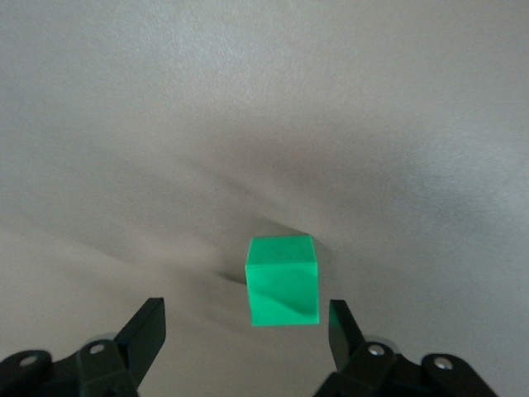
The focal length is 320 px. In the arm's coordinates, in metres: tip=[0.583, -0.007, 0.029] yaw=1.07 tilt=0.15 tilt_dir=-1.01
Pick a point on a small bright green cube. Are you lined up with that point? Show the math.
Small bright green cube: pixel (282, 264)
Spot straight below the gripper: (254, 290)
Offset right in the picture ≈ 0.019 m
Offset up in the picture ≈ 0.036 m
Picture right, in the arm's axes = (cos(yaw), sin(yaw)) = (cos(1.07), sin(1.07)) = (0.480, 0.877)
Picture up, in the arm's axes = (-sin(yaw), cos(yaw)) = (-0.877, 0.480)
Move = offset right * picture right + offset up * picture up = 0.019 * (0.480, 0.877) + 0.036 * (-0.877, 0.480) = (-0.022, 0.034) m
New position = tip + move = (0.583, -0.007) + (-0.022, 0.034) = (0.561, 0.027) m
Length of the move = sqrt((-0.022)^2 + 0.034^2) = 0.040 m
Lined up (within 0.02 m)? 0.040 >= 0.02, so no
